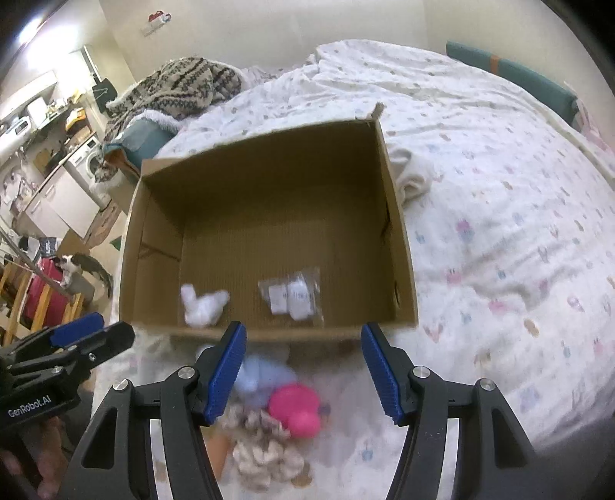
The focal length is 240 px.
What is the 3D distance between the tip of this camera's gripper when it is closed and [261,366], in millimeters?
79

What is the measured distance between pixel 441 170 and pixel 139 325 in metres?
0.462

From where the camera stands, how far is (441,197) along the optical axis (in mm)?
288

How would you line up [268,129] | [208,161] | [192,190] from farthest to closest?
[268,129], [192,190], [208,161]

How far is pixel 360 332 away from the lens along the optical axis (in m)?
0.153

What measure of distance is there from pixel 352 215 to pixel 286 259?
0.094 metres

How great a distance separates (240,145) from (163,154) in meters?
0.431

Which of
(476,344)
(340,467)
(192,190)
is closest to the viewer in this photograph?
(340,467)

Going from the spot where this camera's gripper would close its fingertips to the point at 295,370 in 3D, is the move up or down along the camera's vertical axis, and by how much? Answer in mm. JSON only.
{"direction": "down", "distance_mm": 66}

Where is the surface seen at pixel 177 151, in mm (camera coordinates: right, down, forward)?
(-328, -295, 489)

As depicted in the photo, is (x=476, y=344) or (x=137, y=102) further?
(x=137, y=102)

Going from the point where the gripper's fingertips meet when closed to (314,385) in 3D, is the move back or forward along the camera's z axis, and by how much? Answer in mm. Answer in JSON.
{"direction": "forward", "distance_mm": 76}

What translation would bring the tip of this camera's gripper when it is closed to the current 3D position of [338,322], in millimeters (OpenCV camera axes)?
(33, 21, 111)

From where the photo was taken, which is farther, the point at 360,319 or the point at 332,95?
the point at 332,95

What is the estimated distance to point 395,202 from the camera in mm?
163

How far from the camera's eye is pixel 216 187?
278 millimetres

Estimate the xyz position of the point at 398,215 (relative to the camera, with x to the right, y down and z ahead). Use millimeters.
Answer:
(68, -37, 160)

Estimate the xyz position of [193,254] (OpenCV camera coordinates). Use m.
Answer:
(-0.158, -0.018, 0.308)

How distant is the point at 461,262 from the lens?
0.243 metres

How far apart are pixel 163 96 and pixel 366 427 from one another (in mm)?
926

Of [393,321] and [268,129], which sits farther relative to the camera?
[268,129]

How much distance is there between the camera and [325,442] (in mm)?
170

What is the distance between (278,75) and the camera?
3.371 feet

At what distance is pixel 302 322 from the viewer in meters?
0.245

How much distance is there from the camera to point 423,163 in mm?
268

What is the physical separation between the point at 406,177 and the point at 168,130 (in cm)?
71.0

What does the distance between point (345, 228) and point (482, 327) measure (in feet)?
0.623
